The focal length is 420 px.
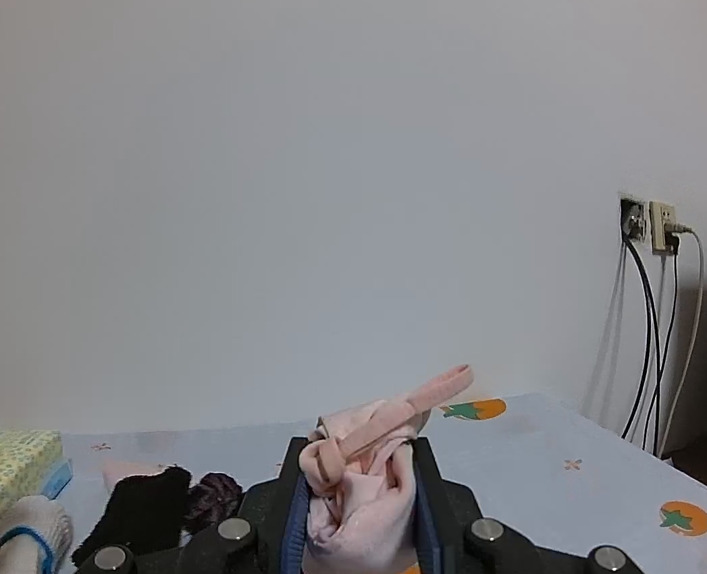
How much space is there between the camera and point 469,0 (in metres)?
0.47

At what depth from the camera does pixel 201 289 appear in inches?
17.18

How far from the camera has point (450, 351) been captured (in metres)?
0.52

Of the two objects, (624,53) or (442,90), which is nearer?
(442,90)

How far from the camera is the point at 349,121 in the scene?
45.5 centimetres

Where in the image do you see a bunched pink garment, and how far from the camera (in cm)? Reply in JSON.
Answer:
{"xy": [365, 520], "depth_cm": 8.4}

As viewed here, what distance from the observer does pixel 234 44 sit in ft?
1.34

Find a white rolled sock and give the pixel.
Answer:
(21, 554)

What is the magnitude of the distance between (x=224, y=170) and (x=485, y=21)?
0.41 meters

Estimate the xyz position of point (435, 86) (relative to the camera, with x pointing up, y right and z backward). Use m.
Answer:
(0.253, 0.100, -0.476)

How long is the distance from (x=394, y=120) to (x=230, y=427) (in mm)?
410

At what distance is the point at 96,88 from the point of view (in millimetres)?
377

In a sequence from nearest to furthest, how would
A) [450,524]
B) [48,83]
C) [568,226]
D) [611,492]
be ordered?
[450,524]
[611,492]
[48,83]
[568,226]

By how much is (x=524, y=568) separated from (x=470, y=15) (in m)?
0.61

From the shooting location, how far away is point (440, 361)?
0.51 meters

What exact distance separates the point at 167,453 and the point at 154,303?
0.16 m

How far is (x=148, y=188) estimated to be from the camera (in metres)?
0.41

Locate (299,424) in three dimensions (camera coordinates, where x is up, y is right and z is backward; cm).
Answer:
(-16.0, -6.4, -46.9)

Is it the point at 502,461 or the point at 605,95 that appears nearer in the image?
the point at 502,461
